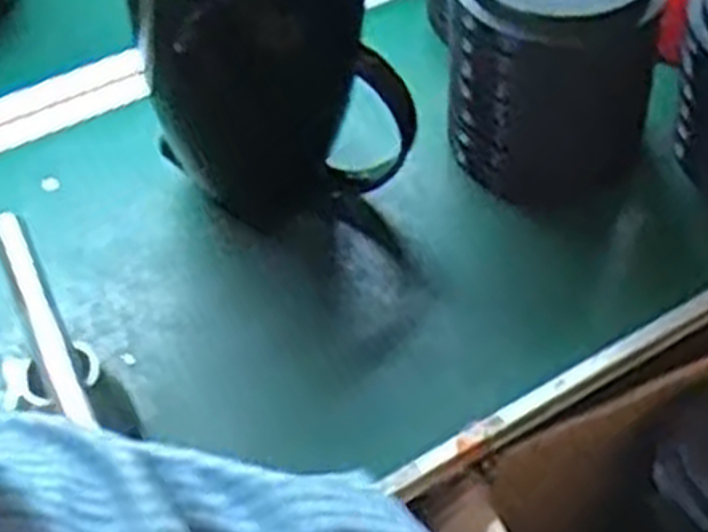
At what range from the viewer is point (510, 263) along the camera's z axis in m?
0.704

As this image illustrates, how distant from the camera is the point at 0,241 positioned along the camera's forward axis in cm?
60.7

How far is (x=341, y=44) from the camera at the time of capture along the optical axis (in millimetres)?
637

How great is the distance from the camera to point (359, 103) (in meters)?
0.665

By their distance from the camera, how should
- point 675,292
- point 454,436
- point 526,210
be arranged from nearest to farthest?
point 454,436 < point 675,292 < point 526,210

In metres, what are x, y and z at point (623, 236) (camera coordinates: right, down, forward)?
(0.165, -0.018, 0.697)

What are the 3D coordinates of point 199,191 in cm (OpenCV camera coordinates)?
(-9.6, -4.6, 71.6)

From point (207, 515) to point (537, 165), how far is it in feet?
1.367

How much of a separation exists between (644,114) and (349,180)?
196mm

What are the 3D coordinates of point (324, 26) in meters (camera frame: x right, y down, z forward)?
(-0.016, -0.133, 0.633)

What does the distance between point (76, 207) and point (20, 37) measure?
0.161 m

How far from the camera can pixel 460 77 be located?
0.718 m

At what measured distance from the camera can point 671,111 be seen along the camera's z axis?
721 millimetres

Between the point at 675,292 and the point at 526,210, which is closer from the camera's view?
the point at 675,292

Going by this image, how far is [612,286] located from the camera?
2.213 feet

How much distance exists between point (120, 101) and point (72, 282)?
5.98 inches

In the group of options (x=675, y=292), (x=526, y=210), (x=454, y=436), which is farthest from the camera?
(x=526, y=210)

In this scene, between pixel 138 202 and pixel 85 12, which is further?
pixel 85 12

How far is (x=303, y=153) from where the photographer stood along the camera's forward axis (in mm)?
690

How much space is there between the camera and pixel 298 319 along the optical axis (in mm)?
677

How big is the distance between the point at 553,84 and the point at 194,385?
276 millimetres

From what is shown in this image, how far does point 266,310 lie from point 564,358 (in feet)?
0.574
